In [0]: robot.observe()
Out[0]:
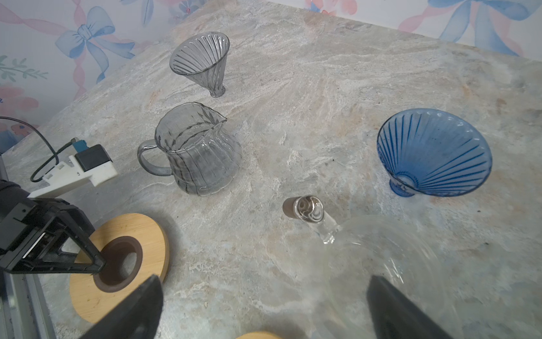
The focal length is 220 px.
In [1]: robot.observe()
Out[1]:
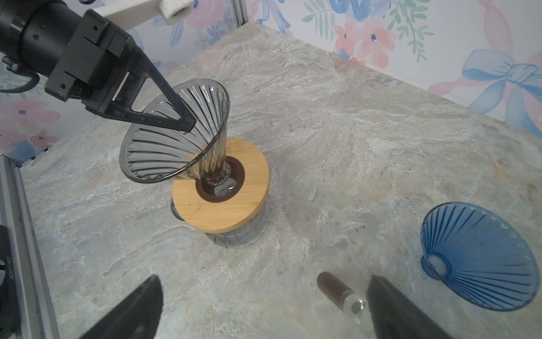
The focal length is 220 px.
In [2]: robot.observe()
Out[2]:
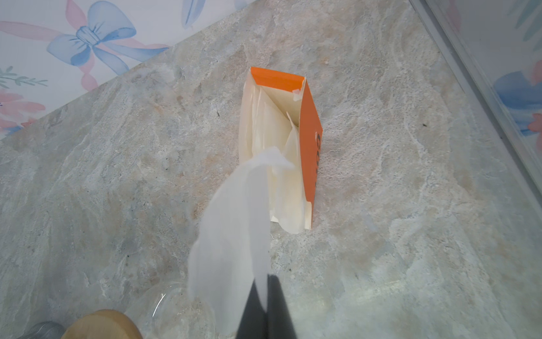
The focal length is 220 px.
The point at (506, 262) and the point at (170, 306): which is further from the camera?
point at (170, 306)
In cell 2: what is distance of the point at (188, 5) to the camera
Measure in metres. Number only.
0.339
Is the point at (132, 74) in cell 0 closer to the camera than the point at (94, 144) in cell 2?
No
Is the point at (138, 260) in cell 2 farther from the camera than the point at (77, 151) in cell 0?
Yes
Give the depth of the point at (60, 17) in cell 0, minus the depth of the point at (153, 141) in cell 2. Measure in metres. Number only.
0.123
